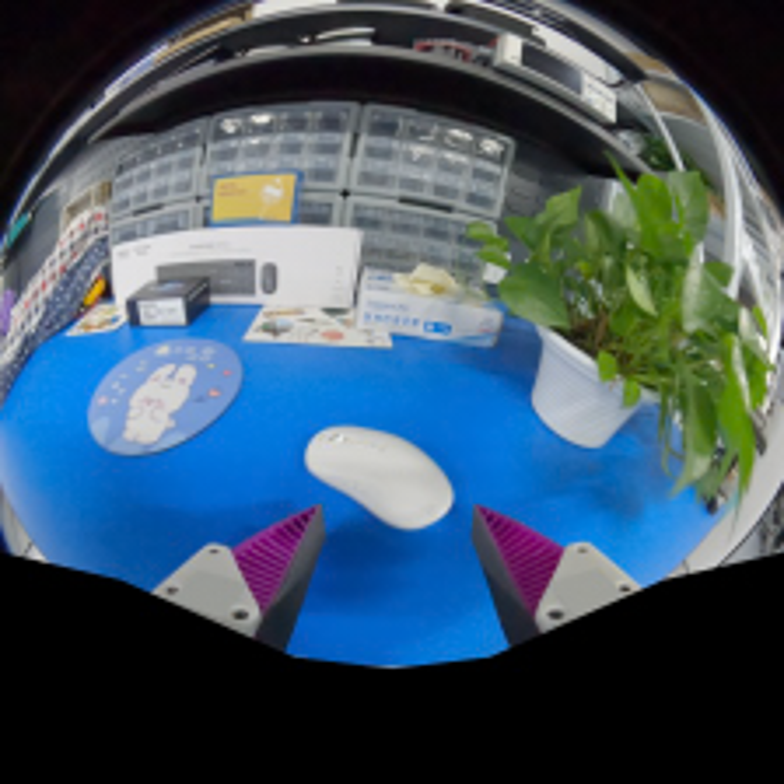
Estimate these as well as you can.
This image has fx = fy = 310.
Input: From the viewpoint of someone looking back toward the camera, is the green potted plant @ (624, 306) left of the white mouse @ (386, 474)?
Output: yes
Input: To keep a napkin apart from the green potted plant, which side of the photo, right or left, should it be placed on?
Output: left
